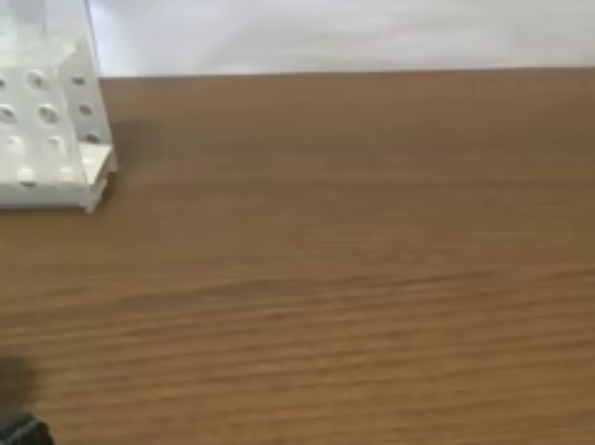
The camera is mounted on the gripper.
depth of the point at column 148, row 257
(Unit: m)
Estimated at 0.445 m.
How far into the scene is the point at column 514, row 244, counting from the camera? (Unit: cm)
It's 42.1 cm away.
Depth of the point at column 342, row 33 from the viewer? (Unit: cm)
It's roughly 61.4 cm from the lens.
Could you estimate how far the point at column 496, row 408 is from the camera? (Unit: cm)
Maybe 32.7 cm.
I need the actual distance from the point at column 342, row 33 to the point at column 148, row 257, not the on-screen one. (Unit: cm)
Around 25.7 cm, point to point.
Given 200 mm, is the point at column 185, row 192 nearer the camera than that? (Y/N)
N.
